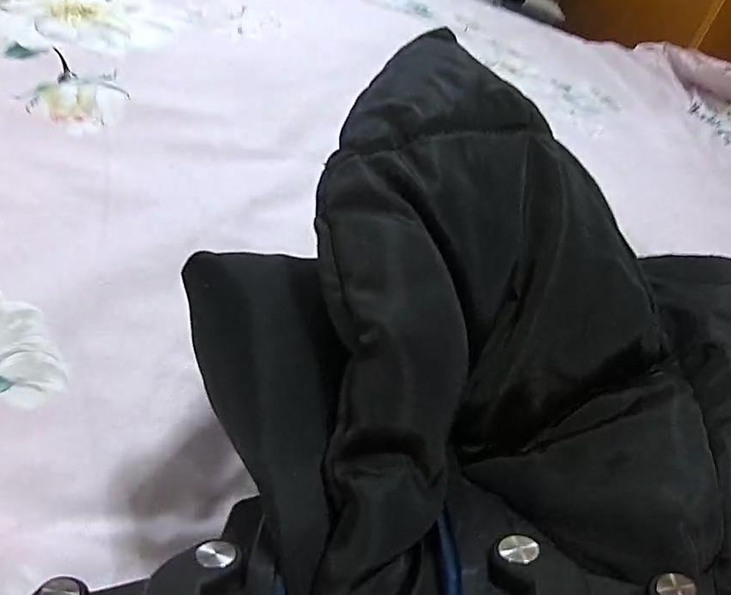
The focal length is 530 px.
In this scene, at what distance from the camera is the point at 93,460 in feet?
0.589

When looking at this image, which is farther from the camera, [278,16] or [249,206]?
[278,16]

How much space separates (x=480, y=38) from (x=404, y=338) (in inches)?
31.83

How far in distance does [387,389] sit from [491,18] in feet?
3.376

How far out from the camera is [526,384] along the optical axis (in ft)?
0.382

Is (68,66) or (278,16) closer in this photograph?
(68,66)

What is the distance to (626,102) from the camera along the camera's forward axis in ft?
2.789

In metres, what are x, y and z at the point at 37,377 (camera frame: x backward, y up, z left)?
(-0.188, -0.032, 0.137)

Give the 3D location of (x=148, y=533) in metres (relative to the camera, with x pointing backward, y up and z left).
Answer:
(-0.171, -0.088, 0.081)

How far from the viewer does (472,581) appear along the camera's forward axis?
72mm

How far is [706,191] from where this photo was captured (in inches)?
27.54

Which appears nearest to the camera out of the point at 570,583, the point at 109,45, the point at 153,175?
the point at 570,583

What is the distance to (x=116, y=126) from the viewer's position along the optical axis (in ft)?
1.003

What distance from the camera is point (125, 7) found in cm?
42.2

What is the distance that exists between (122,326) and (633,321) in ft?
0.675

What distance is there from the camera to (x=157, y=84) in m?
0.354

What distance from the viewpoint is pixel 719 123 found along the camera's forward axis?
100.4 cm

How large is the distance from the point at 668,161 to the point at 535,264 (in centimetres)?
75.4

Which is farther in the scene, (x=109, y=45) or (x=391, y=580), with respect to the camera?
(x=109, y=45)

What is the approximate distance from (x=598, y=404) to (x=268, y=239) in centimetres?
21.8

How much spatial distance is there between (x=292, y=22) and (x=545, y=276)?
52.4 centimetres

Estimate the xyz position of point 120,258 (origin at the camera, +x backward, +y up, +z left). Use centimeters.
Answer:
(-24.6, 2.0, 12.3)

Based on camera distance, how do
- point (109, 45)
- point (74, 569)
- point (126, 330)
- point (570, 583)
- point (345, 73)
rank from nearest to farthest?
point (570, 583) < point (74, 569) < point (126, 330) < point (109, 45) < point (345, 73)
